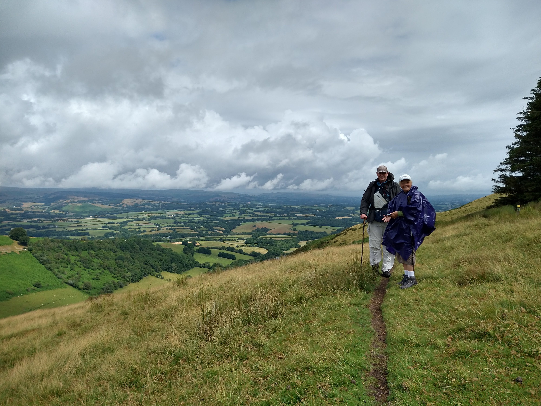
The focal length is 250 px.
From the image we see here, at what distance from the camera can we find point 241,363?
12.8 ft

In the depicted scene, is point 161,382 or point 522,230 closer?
point 161,382

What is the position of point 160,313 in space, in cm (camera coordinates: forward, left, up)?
(713, 310, -310)

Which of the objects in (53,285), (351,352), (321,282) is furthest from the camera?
(53,285)

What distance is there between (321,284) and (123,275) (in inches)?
3108

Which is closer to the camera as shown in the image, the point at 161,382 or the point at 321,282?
the point at 161,382

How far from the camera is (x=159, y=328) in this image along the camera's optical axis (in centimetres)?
611

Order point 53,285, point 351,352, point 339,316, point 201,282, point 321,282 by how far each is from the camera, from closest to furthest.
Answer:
point 351,352, point 339,316, point 321,282, point 201,282, point 53,285

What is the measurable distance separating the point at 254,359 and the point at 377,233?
4.75 m

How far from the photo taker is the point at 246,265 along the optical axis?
1371cm

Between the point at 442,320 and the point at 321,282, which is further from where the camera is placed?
the point at 321,282

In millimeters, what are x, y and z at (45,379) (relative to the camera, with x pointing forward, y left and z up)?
(4312, 3831, -3003)

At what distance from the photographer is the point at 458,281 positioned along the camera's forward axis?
17.4 ft

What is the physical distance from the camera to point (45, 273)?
206ft

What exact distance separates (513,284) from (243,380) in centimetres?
458

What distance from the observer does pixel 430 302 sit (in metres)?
4.65

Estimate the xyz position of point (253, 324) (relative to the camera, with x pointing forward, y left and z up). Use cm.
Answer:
(525, 35, -251)

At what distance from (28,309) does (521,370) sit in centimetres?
6285

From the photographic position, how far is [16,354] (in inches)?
269

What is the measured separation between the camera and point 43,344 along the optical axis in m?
7.26

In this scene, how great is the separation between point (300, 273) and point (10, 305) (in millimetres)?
62301

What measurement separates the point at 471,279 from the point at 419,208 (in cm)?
170

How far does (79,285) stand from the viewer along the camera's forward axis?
60.2 meters
